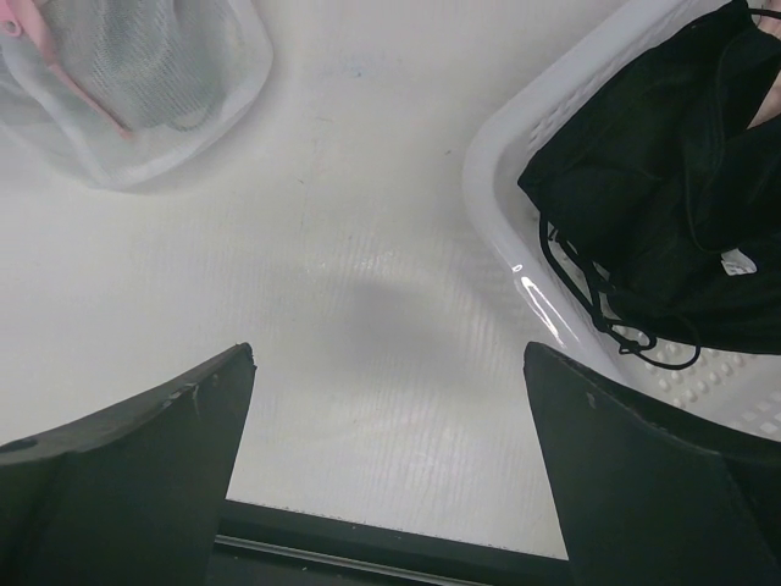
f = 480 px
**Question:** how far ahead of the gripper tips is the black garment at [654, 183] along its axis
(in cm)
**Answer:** 11.3

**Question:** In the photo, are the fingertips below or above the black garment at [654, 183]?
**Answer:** below

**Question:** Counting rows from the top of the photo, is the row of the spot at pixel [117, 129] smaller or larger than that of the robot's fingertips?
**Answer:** smaller

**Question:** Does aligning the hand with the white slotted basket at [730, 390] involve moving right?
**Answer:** yep

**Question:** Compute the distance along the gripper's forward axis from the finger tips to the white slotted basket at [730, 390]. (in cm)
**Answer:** 6.9

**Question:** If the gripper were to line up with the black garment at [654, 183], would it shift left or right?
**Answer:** right

